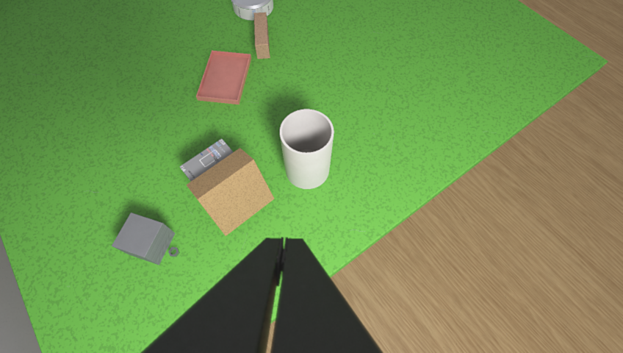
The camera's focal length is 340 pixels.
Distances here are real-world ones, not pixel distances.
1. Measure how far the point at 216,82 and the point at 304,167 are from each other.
0.284 m
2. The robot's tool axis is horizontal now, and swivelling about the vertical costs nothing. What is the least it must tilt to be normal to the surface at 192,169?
90°
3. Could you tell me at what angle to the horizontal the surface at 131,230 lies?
0°
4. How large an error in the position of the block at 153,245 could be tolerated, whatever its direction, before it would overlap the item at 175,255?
0.006 m
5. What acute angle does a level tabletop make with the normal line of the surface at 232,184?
24°
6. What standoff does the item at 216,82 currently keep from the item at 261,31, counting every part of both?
0.012 m
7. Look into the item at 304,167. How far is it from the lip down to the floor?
0.105 m
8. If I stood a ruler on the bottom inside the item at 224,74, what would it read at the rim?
0.009 m
